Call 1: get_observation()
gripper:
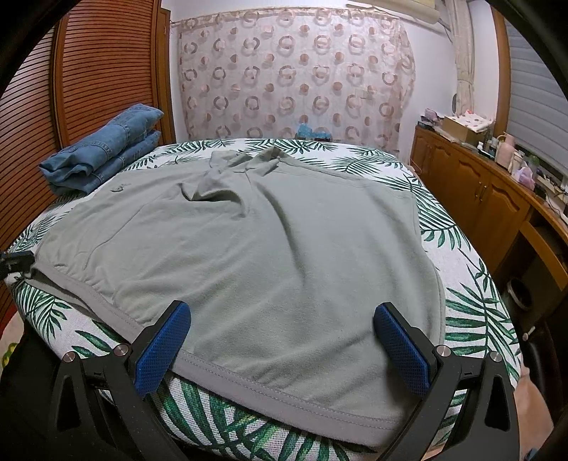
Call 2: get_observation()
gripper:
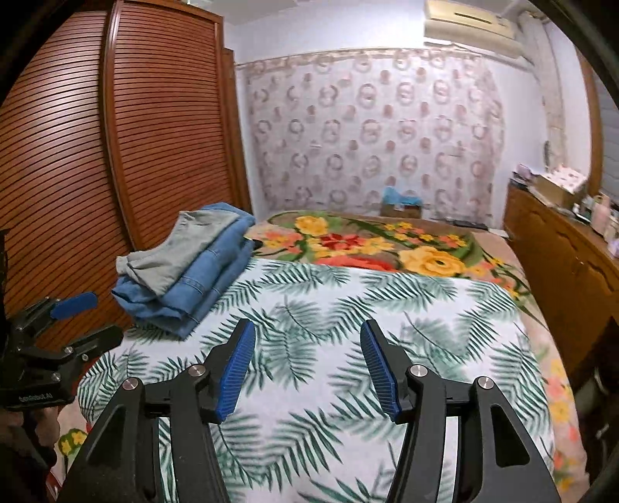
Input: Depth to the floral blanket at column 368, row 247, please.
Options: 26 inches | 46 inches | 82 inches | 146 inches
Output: 46 inches
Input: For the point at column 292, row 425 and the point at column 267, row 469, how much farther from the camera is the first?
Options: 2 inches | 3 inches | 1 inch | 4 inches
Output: 2 inches
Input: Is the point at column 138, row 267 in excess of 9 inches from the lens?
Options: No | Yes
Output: Yes
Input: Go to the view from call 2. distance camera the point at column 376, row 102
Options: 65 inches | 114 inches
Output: 65 inches
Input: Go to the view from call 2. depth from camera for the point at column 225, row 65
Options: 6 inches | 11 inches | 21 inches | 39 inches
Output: 39 inches
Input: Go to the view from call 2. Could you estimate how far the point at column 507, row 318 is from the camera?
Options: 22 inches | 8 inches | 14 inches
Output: 14 inches
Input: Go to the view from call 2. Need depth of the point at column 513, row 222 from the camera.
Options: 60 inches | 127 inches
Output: 60 inches
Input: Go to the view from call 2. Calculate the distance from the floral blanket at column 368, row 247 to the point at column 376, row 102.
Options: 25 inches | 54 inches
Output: 54 inches
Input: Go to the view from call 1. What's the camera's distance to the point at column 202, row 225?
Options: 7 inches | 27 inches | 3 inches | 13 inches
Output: 7 inches
